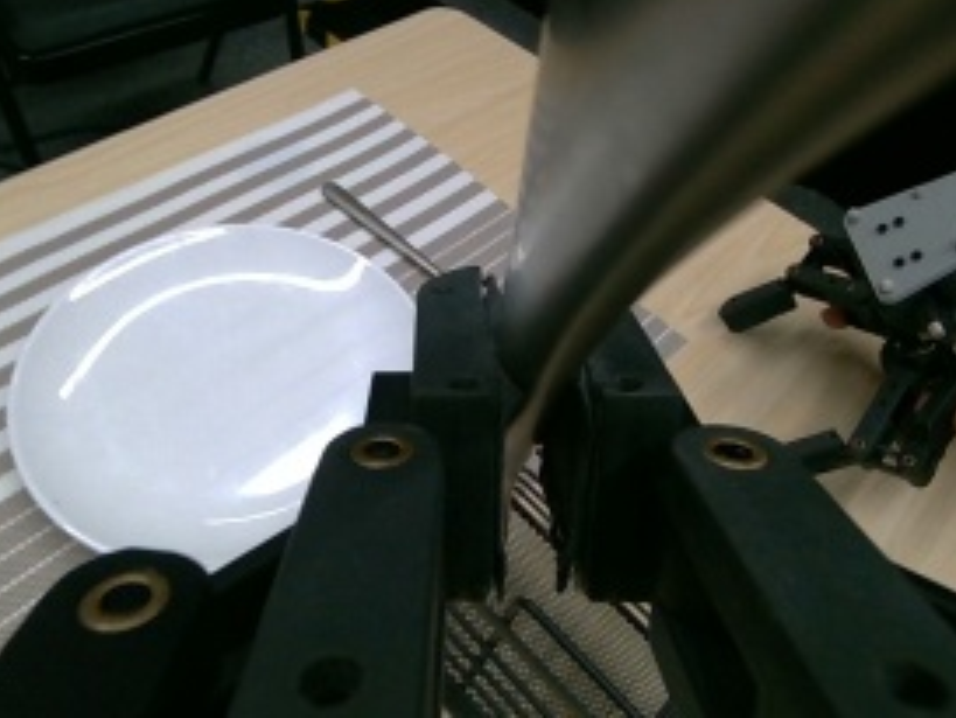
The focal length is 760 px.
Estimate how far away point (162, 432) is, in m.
0.357
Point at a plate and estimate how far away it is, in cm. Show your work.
Location: (201, 359)
Opposite edges: (78, 535), (305, 237)
Apparent size = √((305 - 78)² + (535 - 237)²) = 375 px
Real size ≈ 19.0 cm
Distance from the camera = focal length · real size / apparent size = 760 · 19.0 / 375 = 38.5 cm
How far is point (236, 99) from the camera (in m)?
0.531
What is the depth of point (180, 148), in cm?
49.3
